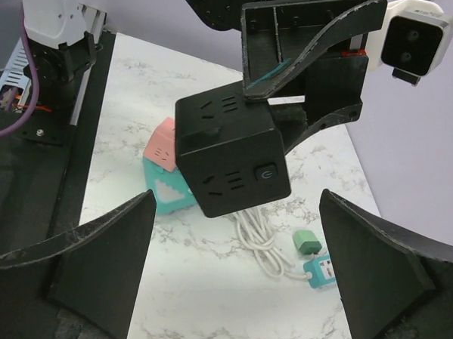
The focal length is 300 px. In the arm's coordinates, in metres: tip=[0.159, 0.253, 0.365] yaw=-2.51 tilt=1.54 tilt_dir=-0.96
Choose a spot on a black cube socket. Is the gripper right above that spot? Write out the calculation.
Black cube socket: pixel (229, 147)
Spot straight below the gripper: (115, 322)
Gap right in the picture ≈ -0.010 m, after correcting for the viewing angle (in raw pixels, the point is right of the landing spot)
Gap up in the picture ≈ 0.025 m
Picture right, in the arm's axes = (cos(yaw), sin(yaw)) = (cos(-2.51), sin(-2.51)) = (-0.807, -0.590)
Picture up, in the arm's axes = (-sin(yaw), cos(yaw)) = (0.590, -0.807)
Move = gap right * picture right + gap up * picture up = -0.010 * (-0.807, -0.590) + 0.025 * (0.590, -0.807) = (0.023, -0.014) m
Target = tip + move = (0.159, 0.253) + (0.023, -0.014) = (0.182, 0.239) m
Distance to move = sqrt(0.023^2 + (-0.014)^2) = 0.027 m
Lined up (within 0.02 m)? 0.027 >= 0.02, so no
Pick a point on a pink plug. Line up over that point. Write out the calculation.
Pink plug: pixel (160, 147)
Spot straight below the gripper: (115, 322)
Gap right in the picture ≈ -0.002 m
Gap up in the picture ≈ 0.245 m
Picture right, in the arm's axes = (cos(yaw), sin(yaw)) = (cos(-2.51), sin(-2.51)) = (-0.807, -0.590)
Picture up, in the arm's axes = (-sin(yaw), cos(yaw)) = (0.590, -0.807)
Move = gap right * picture right + gap up * picture up = -0.002 * (-0.807, -0.590) + 0.245 * (0.590, -0.807) = (0.146, -0.197) m
Target = tip + move = (0.159, 0.253) + (0.146, -0.197) = (0.305, 0.056) m
Distance to move = sqrt(0.146^2 + (-0.197)^2) = 0.245 m
Lined up before moving (within 0.02 m)? 0.245 >= 0.02, so no
